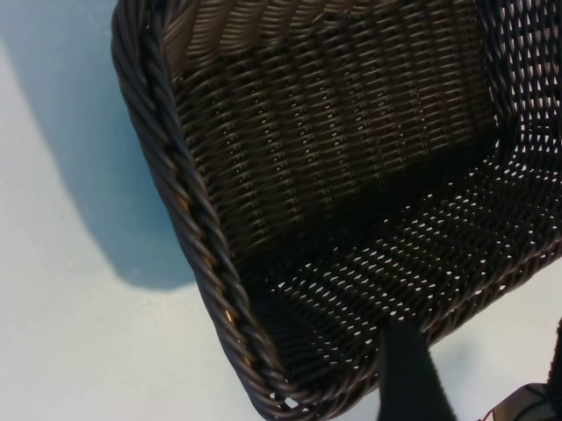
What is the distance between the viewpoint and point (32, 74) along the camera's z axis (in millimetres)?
209

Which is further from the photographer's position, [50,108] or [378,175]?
[378,175]

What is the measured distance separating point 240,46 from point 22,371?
20.2 cm

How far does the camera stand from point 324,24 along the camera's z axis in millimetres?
273

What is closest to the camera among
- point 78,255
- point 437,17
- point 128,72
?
point 128,72

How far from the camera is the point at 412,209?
33.4 centimetres

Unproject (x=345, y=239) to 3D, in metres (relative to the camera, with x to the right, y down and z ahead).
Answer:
(0.040, 0.027, 0.310)

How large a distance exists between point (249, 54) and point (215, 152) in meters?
0.057

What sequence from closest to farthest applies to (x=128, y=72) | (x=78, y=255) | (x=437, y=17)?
(x=128, y=72) < (x=78, y=255) < (x=437, y=17)

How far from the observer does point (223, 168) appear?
254mm

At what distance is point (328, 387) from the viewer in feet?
0.674

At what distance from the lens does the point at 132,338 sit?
0.262 meters

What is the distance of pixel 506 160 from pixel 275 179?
0.669 feet

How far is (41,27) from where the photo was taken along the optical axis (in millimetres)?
207

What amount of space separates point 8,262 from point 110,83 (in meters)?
0.099

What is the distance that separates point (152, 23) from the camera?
0.535 ft

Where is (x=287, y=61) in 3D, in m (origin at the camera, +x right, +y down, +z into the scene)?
(0.001, -0.080, 0.264)

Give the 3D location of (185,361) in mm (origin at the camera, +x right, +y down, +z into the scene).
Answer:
(-63, 102, 284)

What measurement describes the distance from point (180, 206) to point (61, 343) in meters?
0.128

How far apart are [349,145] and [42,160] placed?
0.179m

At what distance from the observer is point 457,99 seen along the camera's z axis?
35.0 cm

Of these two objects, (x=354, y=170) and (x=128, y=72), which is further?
(x=354, y=170)
